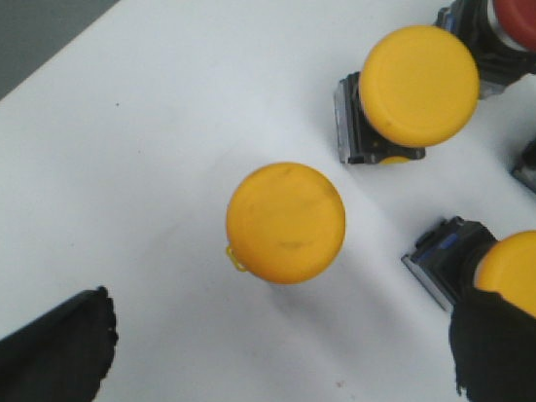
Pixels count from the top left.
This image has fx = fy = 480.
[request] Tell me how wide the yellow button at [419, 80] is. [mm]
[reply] I'd estimate 38mm.
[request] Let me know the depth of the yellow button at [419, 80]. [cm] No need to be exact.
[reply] I'd say 15cm.
